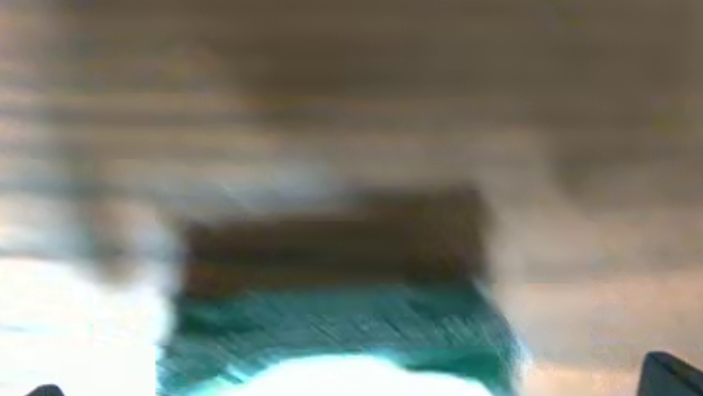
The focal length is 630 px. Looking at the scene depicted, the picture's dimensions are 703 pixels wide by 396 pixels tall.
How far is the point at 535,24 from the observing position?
118 mm

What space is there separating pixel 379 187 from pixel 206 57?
4.0cm

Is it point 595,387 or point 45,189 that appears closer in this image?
point 45,189

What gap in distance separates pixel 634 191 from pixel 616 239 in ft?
0.034

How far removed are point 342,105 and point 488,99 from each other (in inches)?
1.10

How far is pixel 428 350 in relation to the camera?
0.125 metres

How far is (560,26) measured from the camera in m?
0.119

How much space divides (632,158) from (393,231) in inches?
1.97

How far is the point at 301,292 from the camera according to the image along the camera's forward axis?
12.5 cm

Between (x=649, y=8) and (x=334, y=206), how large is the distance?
2.77 inches

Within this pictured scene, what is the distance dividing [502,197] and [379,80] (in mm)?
34

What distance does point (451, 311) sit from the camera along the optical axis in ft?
0.417

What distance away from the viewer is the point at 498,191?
125 mm

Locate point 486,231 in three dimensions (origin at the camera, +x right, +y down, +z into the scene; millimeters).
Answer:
(27, 7, 127)

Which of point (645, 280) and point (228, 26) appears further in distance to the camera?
point (645, 280)

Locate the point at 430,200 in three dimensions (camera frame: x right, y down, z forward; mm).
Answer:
(15, 1, 124)

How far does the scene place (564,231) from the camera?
12.9 cm

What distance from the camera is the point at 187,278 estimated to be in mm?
122

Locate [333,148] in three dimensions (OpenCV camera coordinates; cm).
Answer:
(-0.3, -0.9, 11.9)

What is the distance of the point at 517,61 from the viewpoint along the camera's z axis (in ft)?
0.391
